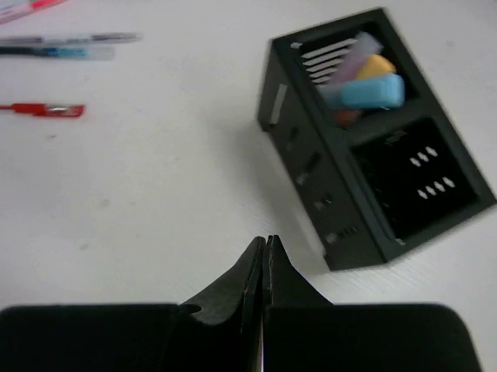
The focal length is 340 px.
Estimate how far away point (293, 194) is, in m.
0.369
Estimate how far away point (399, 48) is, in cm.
27.7
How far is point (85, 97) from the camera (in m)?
0.360
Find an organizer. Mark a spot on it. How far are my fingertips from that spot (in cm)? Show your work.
Where the fingertips would meet: at (267, 243), depth ≈ 14.9 cm
Organizer: at (385, 183), depth ≈ 35.5 cm
Forward = object depth - fingertip depth = 35.5 - 14.9 = 20.6 cm
Right of the fingertips ≈ 11.4 cm
Down from the fingertips ≈ -3.6 cm
Distance = √(forward² + right² + down²) = √(20.6² + 11.4² + (-3.6)²) = 23.8 cm
